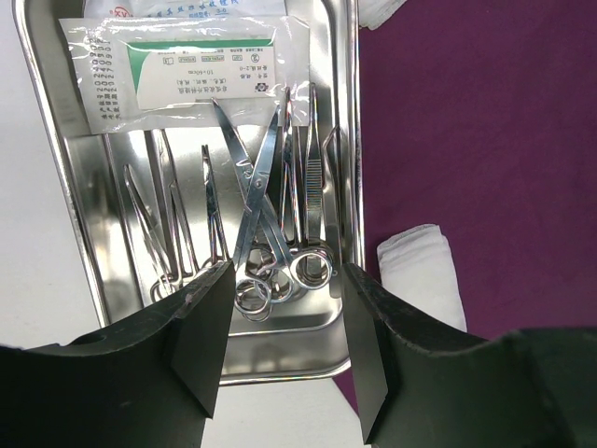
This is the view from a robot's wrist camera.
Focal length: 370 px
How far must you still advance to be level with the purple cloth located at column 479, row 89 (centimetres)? 12.6 centimetres.
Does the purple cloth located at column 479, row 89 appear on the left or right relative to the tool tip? Right.
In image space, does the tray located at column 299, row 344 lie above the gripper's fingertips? No.
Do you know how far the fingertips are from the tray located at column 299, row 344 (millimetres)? 126 millimetres.
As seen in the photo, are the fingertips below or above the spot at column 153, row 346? Above.
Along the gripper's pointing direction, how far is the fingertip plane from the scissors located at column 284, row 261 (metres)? 0.054 metres.
